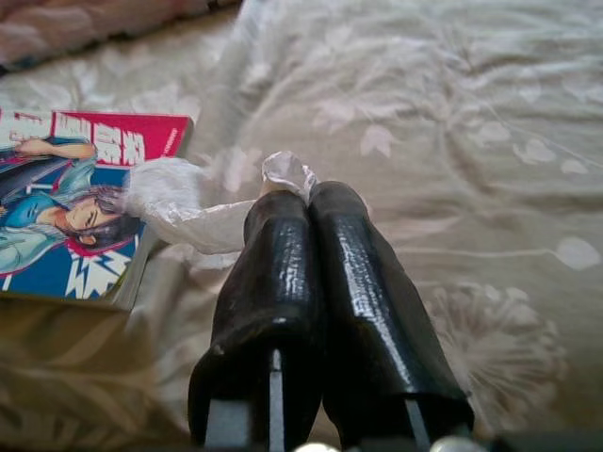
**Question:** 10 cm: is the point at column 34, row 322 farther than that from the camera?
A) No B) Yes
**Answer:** B

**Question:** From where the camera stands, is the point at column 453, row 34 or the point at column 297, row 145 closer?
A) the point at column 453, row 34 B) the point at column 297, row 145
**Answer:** B

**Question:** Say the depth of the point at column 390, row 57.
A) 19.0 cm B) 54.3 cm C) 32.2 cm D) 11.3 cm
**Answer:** C

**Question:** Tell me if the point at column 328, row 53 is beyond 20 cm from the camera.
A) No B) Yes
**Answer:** B

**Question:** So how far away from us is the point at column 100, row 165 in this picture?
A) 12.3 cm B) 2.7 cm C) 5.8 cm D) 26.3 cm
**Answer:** D

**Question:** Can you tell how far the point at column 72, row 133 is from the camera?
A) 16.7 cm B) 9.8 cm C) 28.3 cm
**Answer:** C

